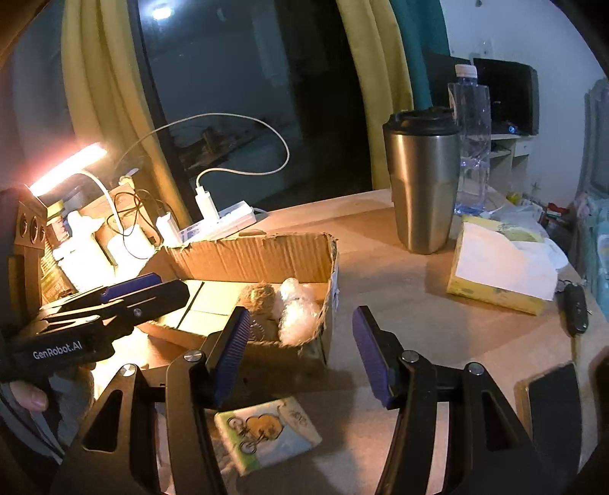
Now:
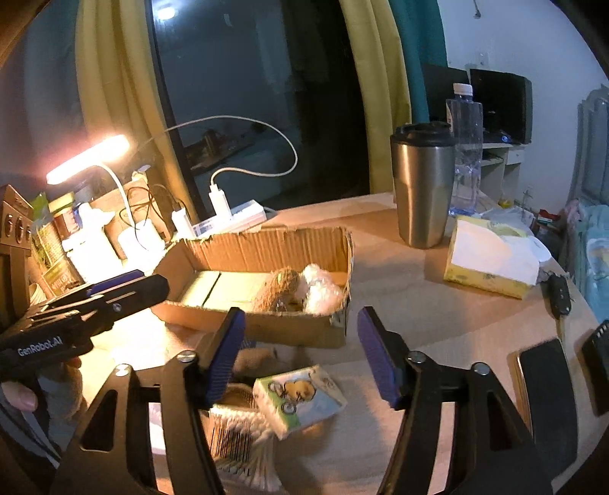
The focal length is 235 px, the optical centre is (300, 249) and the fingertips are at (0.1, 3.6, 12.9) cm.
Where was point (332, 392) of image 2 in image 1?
[304, 429]
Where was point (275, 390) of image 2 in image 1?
[235, 427]
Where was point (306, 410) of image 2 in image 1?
[268, 450]
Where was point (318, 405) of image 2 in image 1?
[284, 444]
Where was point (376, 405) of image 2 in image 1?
[354, 441]
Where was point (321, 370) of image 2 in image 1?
[293, 402]
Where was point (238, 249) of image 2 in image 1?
[218, 257]
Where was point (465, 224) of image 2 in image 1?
[473, 227]
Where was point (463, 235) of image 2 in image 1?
[470, 240]
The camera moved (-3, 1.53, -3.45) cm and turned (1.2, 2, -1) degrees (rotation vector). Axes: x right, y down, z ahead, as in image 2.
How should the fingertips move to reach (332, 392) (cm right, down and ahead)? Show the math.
In image 1: (304, 429)
Lens distortion: too large to triangulate
Estimated depth ≈ 16.2 cm
Right of the camera ≈ 2.6 cm
Down from the camera ≈ 11.5 cm
Offset = (right, down, depth) − fingertips = (2.6, 11.5, 16.2) − (0.1, 3.6, 12.9) = (2.5, 7.9, 3.3) cm
If I closed now, would that point be between the fingertips? no
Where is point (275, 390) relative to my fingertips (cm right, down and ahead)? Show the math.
In image 1: (235, 427)
Lens distortion: too large to triangulate
Estimated depth ≈ 14.5 cm
Right of the camera ≈ -1.8 cm
Down from the camera ≈ 10.1 cm
Offset = (right, down, depth) − fingertips = (-1.8, 10.1, 14.5) − (0.1, 3.6, 12.9) = (-1.9, 6.5, 1.6) cm
If I closed now, would that point be between the fingertips? no
